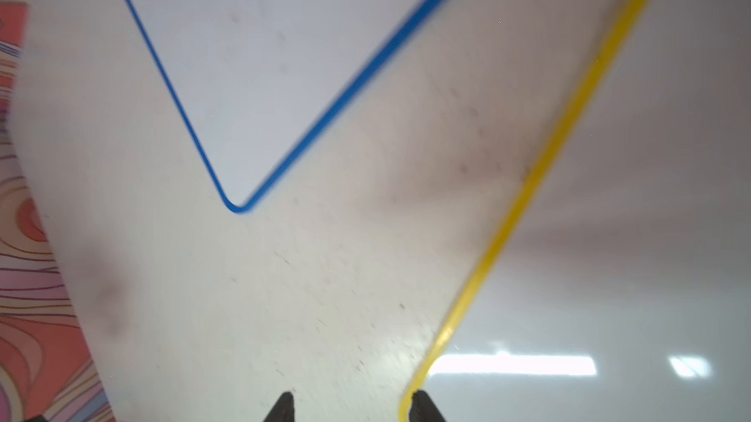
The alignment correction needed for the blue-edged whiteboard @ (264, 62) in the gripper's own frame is 0.060 m to the left and 0.105 m up.
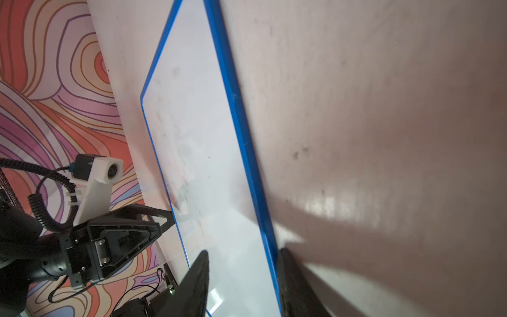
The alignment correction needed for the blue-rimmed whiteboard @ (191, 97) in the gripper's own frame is 0.042 m to the left and 0.066 m up.
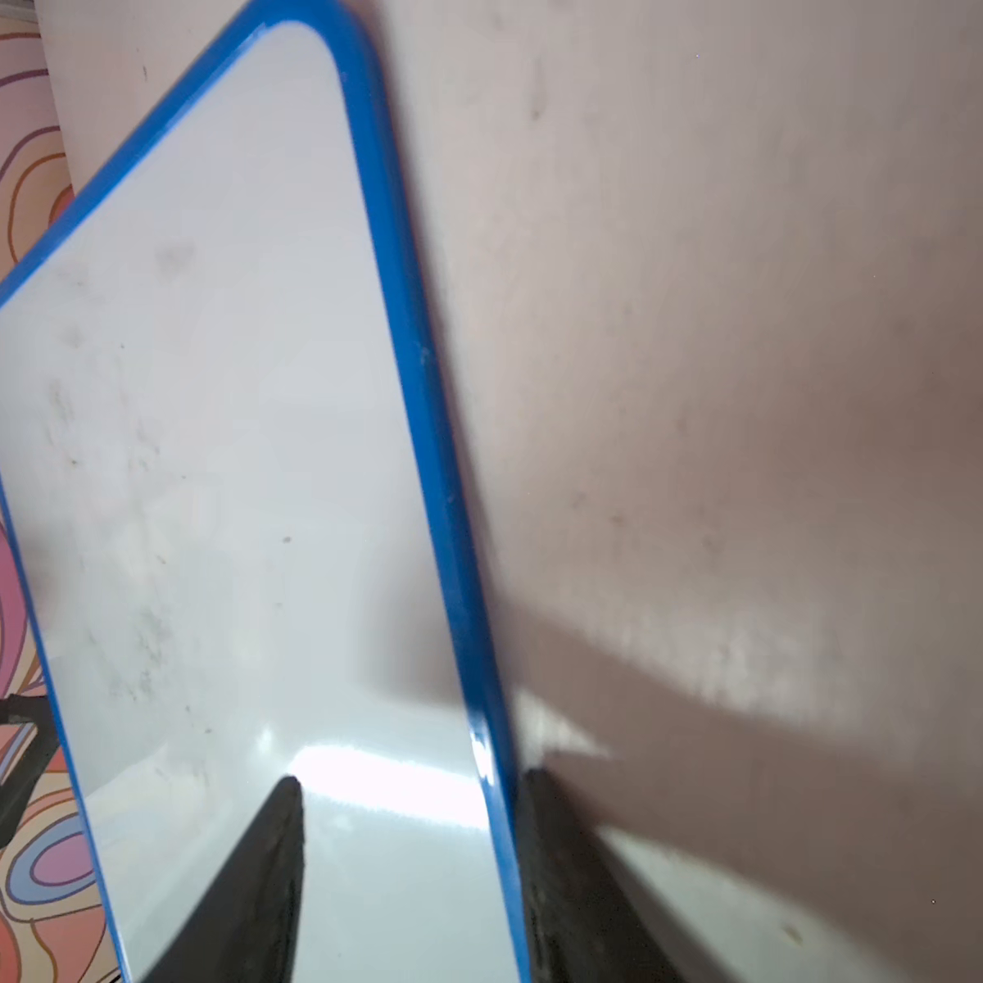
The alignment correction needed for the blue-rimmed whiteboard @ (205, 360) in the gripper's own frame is 0.051 m to the left and 0.055 m up.
